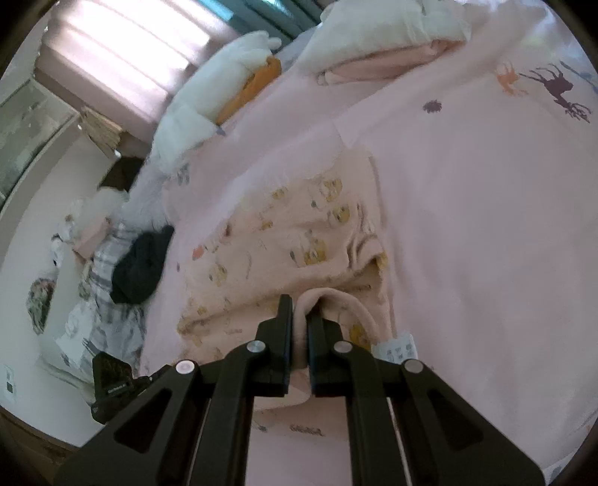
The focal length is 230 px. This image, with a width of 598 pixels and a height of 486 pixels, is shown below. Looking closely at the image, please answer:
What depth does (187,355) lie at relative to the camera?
30.1cm

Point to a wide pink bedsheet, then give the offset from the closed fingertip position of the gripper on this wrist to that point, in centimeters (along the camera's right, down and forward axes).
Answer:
[466, 231], offset (11.7, -4.6, 0.2)

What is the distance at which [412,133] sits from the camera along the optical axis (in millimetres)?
199

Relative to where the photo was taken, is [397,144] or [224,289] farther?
[224,289]

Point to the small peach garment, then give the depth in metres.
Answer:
(299, 239), 0.250 metres

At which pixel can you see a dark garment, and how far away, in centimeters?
[139,265], 58.2 centimeters

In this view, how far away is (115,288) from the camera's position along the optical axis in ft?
2.020

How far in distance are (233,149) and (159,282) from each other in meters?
0.448

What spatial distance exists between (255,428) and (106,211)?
1240 millimetres

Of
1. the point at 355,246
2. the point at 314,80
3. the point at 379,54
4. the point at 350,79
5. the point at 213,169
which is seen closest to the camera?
the point at 355,246

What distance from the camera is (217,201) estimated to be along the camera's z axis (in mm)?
505

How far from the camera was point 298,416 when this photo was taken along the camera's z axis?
0.150 m

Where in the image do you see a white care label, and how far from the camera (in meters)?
(398, 349), 0.111 meters

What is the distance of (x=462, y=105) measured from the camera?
0.164m

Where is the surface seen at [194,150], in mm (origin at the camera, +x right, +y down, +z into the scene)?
(-292, -264, 558)

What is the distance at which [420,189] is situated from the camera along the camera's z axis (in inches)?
6.76

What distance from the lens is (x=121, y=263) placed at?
0.649m

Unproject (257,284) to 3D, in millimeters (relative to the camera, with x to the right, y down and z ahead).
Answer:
(-47, 45, 258)

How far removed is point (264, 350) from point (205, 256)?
364 mm

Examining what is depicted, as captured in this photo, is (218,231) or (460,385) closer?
(460,385)

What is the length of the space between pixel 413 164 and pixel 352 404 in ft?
0.659
